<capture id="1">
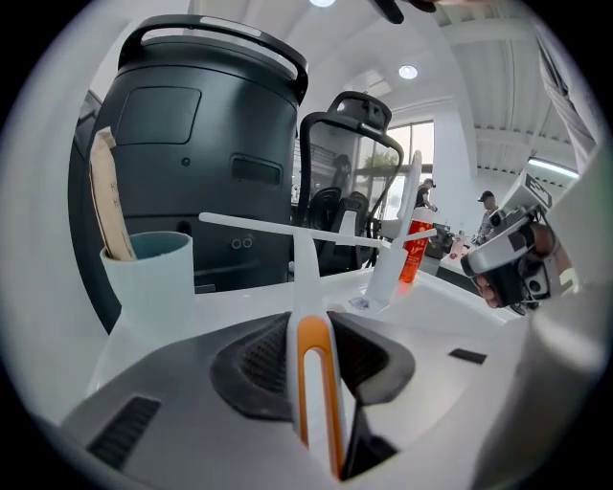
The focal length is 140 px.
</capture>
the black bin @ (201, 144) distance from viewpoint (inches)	7.8
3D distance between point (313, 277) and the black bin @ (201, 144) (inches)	11.8
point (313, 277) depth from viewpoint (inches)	4.0
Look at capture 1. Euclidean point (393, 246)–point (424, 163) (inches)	216.5
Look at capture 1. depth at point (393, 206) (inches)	182.3
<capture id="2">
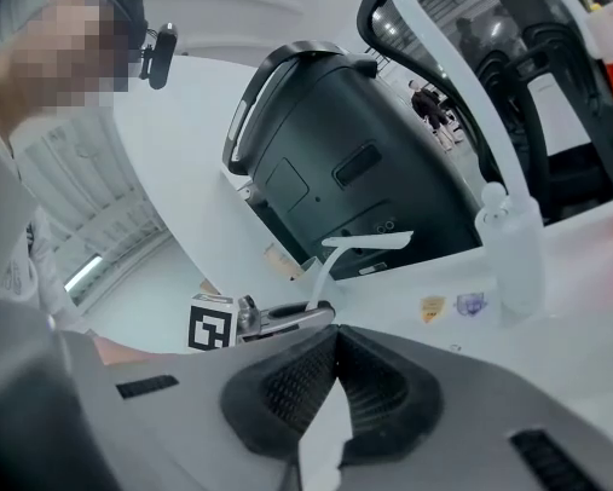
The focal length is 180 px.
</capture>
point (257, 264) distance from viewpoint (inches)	22.7
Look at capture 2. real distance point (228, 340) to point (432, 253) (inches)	17.5
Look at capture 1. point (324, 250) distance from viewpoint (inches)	24.7
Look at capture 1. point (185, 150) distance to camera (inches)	7.3
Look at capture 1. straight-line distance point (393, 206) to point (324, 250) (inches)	204.5
